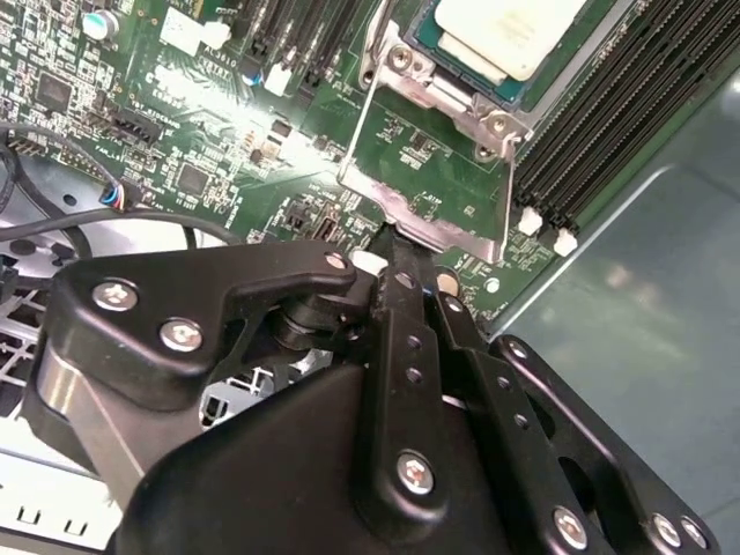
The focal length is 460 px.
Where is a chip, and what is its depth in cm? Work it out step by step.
Location: (52, 93)
Opposite edges: (47, 107), (59, 80)
Apparent span = sqrt((59 - 47)^2 + (107 - 80)^2) = 30 px
Physical span ≈ 1.2 cm
Depth = focal length * physical span / apparent span = 460 * 1.2 / 30 = 18.4 cm
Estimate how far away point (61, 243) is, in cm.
22.8
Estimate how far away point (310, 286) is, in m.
0.106
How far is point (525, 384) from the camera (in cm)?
10.9
